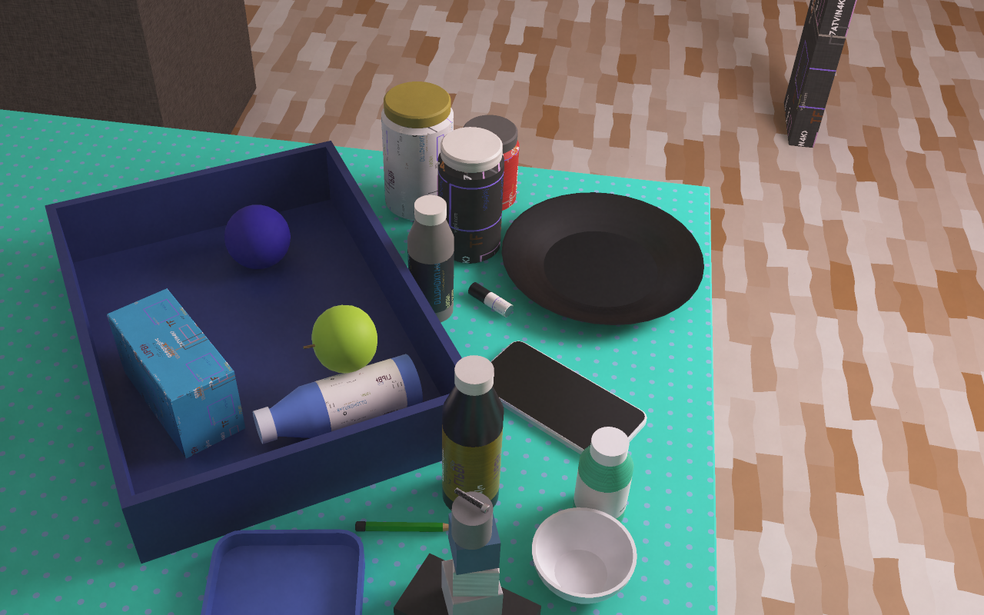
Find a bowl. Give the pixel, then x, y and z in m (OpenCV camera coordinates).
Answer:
(583,555), at (0.075, 0.203, 0.863)

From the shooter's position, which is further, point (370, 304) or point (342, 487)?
point (370, 304)

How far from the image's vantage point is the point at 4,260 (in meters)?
1.105

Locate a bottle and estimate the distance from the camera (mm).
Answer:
[433, 254], 994 mm

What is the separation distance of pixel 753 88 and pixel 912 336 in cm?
91.5

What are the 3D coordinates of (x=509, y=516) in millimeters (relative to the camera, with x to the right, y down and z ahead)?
(15, 177, 893)

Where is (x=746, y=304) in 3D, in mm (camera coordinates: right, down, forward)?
(515, -7, 2135)

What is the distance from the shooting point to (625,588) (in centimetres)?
84.7

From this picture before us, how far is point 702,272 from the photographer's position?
1.093 meters

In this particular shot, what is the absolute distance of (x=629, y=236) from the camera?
116.0 centimetres

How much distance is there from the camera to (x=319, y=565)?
849 mm

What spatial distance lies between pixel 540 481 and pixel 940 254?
1.655 meters

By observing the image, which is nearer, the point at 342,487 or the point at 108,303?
the point at 342,487

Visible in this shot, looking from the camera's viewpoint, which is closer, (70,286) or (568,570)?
(568,570)

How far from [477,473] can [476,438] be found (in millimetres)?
45

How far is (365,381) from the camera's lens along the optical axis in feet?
3.055

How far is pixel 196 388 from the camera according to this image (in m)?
0.880

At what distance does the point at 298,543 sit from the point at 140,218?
429 millimetres

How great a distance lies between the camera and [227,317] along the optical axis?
105.0cm
